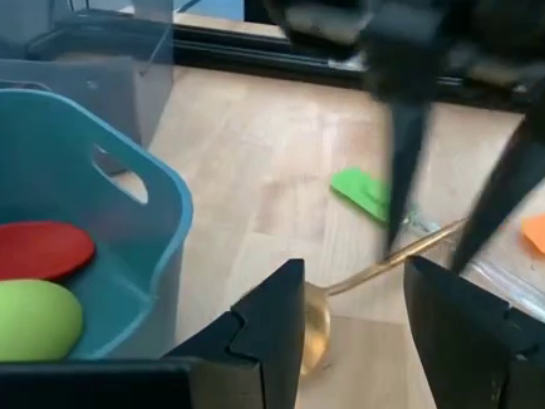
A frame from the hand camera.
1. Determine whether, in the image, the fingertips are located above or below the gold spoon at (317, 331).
above
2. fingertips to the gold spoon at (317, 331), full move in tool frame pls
0.9 cm left, then 6.6 cm down, then 5.9 cm forward
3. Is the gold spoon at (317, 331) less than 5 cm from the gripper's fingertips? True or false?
false
